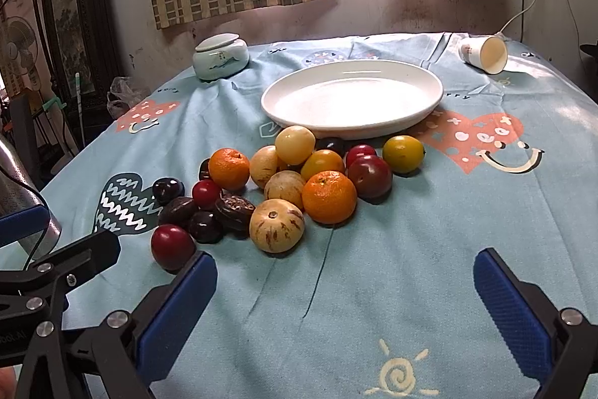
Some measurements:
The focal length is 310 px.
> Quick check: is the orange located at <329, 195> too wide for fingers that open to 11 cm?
No.
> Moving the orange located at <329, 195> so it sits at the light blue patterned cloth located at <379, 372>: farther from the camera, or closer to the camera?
Closer.
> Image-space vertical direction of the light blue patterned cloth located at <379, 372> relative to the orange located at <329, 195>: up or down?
Down.
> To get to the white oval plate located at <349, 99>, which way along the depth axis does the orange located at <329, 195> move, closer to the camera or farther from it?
Farther.
